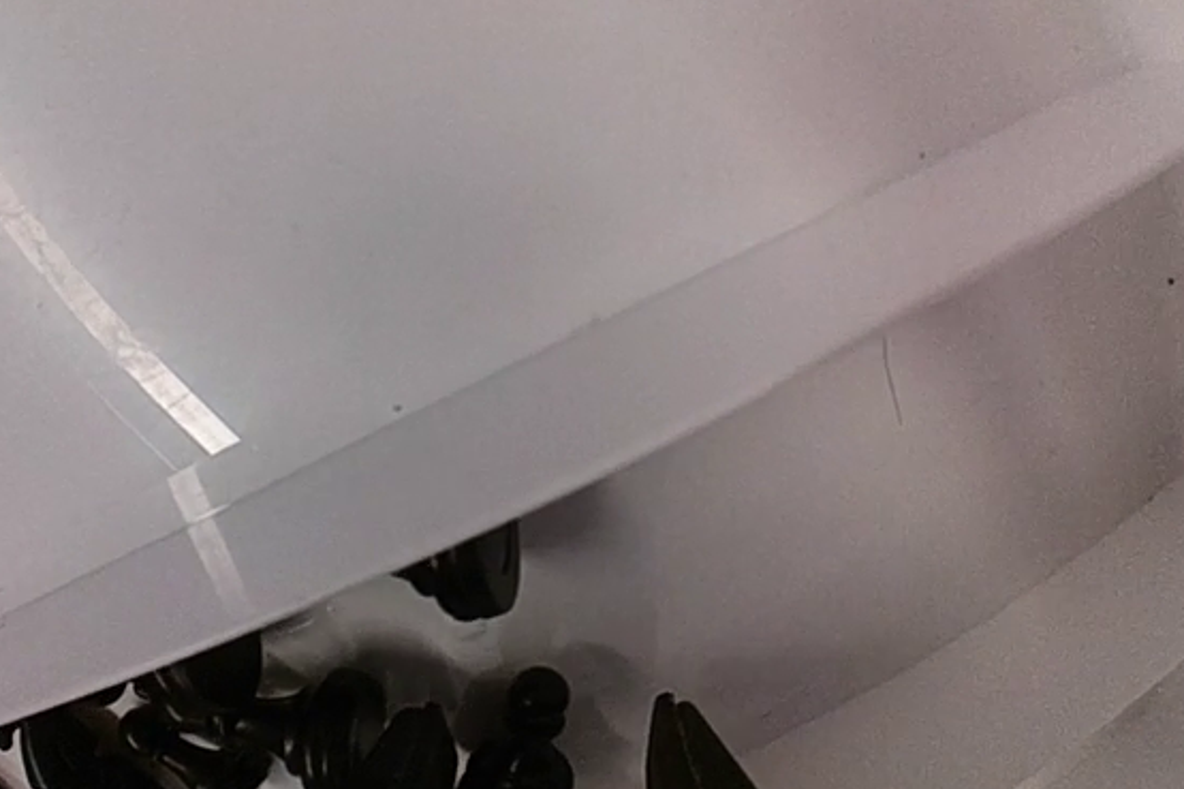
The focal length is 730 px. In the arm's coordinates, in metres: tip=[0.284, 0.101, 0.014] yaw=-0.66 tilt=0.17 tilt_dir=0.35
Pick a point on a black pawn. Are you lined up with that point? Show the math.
Black pawn: at (516, 785)
Spot straight below the gripper: (544, 726)
Gap right in the image ≈ -0.005 m
Gap up in the image ≈ -0.006 m
Image right, in the arm's axes = (cos(yaw), sin(yaw)) = (cos(-0.66), sin(-0.66)) = (0.790, -0.613)
Image up, in the arm's axes = (-sin(yaw), cos(yaw)) = (0.613, 0.790)
Move = gap right · image right + gap up · image up = -0.005 · (0.790, -0.613) + (-0.006) · (0.613, 0.790) = (-0.008, -0.002) m
New position = tip + move = (0.284, 0.101) + (-0.008, -0.002) = (0.276, 0.099) m
Distance to move = √((-0.008)² + (-0.002)²) = 0.008 m
Lined up (within 0.02 m)? 0.008 < 0.02, so yes
